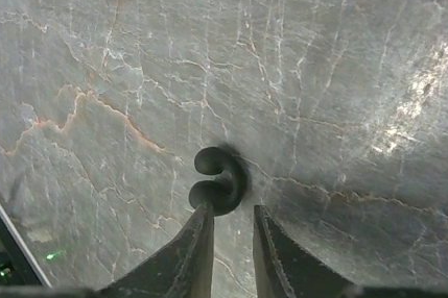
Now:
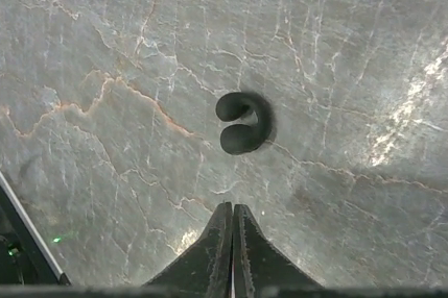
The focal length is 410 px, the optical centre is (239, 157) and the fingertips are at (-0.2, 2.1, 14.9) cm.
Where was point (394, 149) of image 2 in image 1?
[368, 163]
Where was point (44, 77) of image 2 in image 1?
[21, 93]
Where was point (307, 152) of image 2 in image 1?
[278, 168]
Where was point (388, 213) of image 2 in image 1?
[367, 233]
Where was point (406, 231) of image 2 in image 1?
[387, 253]
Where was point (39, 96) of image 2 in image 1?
[18, 112]
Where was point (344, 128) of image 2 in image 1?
[314, 141]
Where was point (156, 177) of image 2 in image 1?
[132, 195]
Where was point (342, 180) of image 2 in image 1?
[316, 198]
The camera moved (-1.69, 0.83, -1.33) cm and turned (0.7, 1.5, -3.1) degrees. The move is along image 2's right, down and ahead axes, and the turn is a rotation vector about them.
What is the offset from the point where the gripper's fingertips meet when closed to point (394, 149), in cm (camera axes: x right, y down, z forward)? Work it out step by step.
In image 1: (368, 163)
Lens distortion: small
Corrected for the turn = (368, 163) rotated by (-0.7, -1.5, 3.1) degrees = (356, 175)
Shift in x = 356 - 394 = -38 px
Pixels from centre = 356 - 239 = 117 px
Depth = (focal length × move right - pixels from centre × move ahead) / shift = (410 × (-1.69) - 117 × (-1.33)) / (-38) = (-692.9 - (-155.61)) / (-38) = -537.29 / (-38) = 14.1 cm
Right of the camera = (x - centre x) × depth / focal length = (394 - 239) × 14.1 / 410 = 5.3 cm
Down from the camera = (y - centre y) × depth / focal length = (149 - 157) × 14.1 / 410 = -0.3 cm
Offset = (right, down, depth) - fingertips = (5.3, -0.3, 14.1) - (-0.2, 2.1, 14.9) = (5.5, -2.4, -0.8) cm
Between the fingers? no
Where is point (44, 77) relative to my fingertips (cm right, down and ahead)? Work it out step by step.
In image 1: (21, 93)
Lens distortion: small
Corrected for the turn = (21, 93) rotated by (-0.7, -1.5, 3.1) degrees = (11, 85)
Shift in x = 11 - 44 = -33 px
Pixels from centre = 11 - 239 = -228 px
Depth = (focal length × move right - pixels from centre × move ahead) / shift = (410 × (-1.69) - (-228) × (-1.33)) / (-33) = (-692.9 - 303.24) / (-33) = -996.14 / (-33) = 30.2 cm
Right of the camera = (x - centre x) × depth / focal length = (44 - 239) × 30.2 / 410 = -14.4 cm
Down from the camera = (y - centre y) × depth / focal length = (77 - 157) × 30.2 / 410 = -5.9 cm
Offset = (right, down, depth) - fingertips = (-14.4, -5.9, 30.2) - (-0.2, 2.1, 14.9) = (-14.2, -8.0, 15.3) cm
Between the fingers? no
